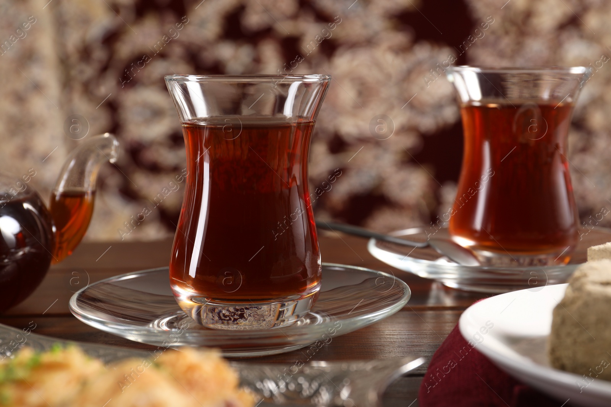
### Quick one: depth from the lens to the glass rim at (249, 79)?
304mm

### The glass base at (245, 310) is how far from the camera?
303mm

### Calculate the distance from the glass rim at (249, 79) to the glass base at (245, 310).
76mm

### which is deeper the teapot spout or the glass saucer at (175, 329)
the teapot spout

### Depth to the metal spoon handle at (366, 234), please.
432mm

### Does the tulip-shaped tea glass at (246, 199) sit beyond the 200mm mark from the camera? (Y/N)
Y

